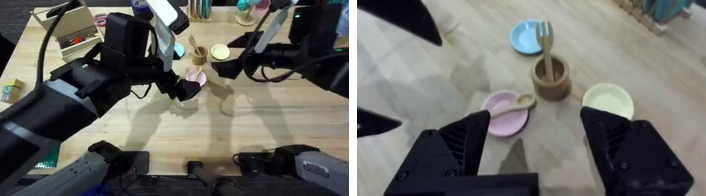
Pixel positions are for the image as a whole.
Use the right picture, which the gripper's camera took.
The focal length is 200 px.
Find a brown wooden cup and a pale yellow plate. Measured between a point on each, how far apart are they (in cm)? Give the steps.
Brown wooden cup: at (551, 79), depth ≈ 31.9 cm
Pale yellow plate: at (607, 101), depth ≈ 32.6 cm
Offset in the image plane ≈ 9.9 cm
Depth offset = 32.6 - 31.9 = 0.7 cm
Straight-line distance = √(offset in the image plane² + depth offset²) = √(9.9² + 0.7²) = 9.9 cm
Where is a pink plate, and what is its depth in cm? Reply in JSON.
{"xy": [501, 120], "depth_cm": 32.8}
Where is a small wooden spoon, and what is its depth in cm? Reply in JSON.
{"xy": [511, 106], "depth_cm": 32.6}
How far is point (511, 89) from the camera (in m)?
0.35
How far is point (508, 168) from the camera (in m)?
0.30
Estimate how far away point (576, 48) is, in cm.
37.5
